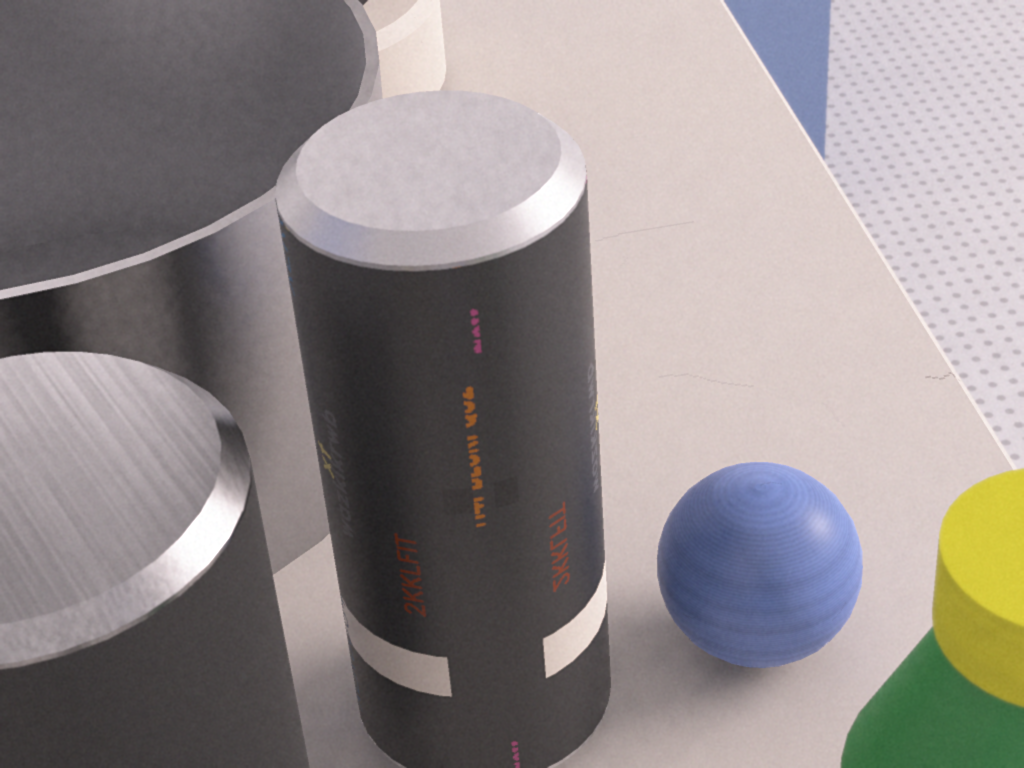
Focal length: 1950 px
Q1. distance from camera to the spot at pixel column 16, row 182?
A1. 54.3 centimeters.

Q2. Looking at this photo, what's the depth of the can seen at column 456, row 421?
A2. 33.1 centimeters.

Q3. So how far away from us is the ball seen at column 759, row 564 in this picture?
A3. 38.8 centimeters.

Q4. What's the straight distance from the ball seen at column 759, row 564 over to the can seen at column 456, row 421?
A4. 8.6 centimeters.

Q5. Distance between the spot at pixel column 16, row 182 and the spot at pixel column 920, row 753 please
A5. 36.7 centimeters.

